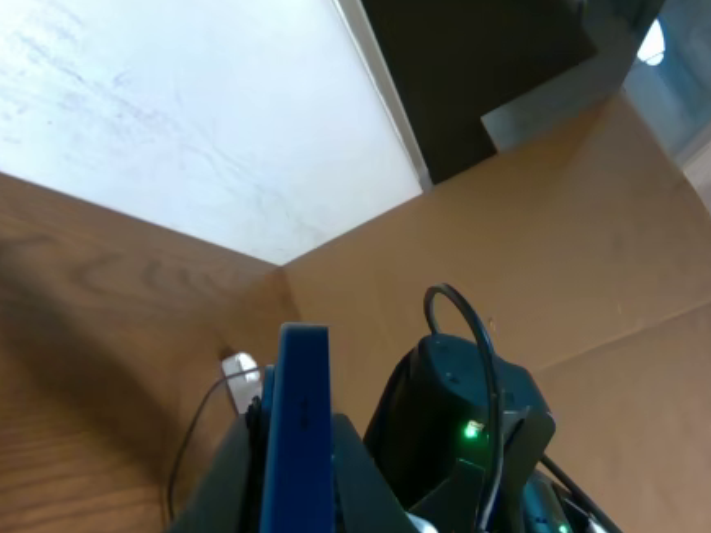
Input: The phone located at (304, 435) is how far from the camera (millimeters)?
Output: 64 millimeters
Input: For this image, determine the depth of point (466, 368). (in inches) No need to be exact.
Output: 10 inches
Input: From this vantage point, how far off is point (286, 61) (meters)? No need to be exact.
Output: 0.53 meters
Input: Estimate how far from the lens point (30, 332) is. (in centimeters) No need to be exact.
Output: 43 centimeters
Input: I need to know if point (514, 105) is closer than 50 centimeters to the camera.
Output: no
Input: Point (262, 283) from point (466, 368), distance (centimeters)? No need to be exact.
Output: 81 centimeters
